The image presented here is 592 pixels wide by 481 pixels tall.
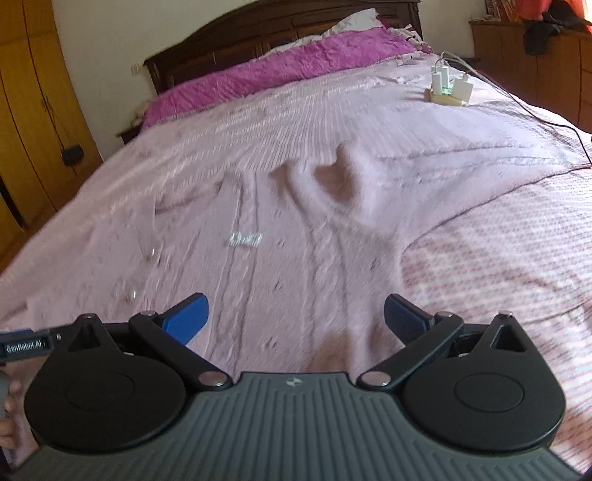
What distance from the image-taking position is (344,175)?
0.974ft

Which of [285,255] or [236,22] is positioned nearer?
[285,255]

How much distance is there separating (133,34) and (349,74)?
1901 millimetres

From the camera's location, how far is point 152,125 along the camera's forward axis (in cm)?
135.8

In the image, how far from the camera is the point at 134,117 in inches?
79.88

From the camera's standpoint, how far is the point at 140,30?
5.117 feet

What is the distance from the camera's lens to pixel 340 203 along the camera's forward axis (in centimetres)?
26.0

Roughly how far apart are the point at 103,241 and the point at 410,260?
41.8 cm

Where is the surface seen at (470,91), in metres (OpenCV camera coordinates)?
(0.450, -0.359, 0.541)

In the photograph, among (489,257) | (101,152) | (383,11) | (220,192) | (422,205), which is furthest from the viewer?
(101,152)

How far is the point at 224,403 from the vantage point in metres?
0.05

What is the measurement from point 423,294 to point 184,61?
226.0cm

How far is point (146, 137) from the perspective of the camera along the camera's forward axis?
3.758 ft

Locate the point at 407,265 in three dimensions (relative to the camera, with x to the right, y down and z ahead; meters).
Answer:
(0.085, 0.026, 0.196)

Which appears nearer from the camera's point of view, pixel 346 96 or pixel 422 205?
pixel 422 205

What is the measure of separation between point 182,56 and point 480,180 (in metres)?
2.21

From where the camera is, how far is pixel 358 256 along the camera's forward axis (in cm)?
21.1

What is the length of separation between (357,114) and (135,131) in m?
1.82

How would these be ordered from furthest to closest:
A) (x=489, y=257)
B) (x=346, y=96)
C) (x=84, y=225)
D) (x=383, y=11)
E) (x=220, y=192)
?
(x=383, y=11) > (x=346, y=96) > (x=84, y=225) > (x=220, y=192) > (x=489, y=257)

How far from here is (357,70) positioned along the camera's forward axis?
4.012 feet

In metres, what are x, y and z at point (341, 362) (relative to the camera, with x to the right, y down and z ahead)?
(0.027, 0.077, 0.147)

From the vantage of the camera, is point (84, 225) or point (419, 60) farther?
point (419, 60)

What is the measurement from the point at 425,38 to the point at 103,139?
303.1 centimetres
